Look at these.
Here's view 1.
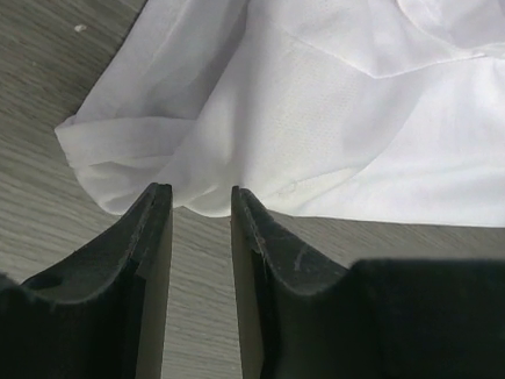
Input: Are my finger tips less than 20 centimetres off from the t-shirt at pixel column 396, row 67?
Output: Yes.
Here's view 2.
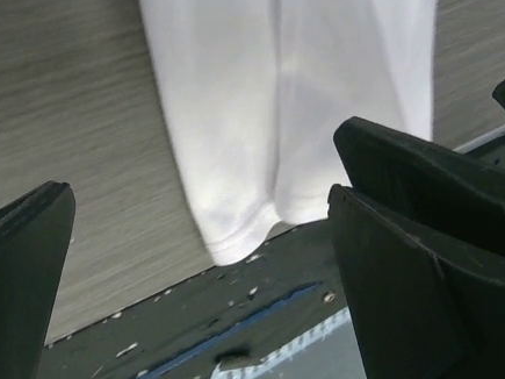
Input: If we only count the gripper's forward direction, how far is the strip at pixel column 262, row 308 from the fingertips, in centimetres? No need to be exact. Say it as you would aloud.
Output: Three centimetres.
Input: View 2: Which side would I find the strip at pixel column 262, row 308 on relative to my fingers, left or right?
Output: Right.
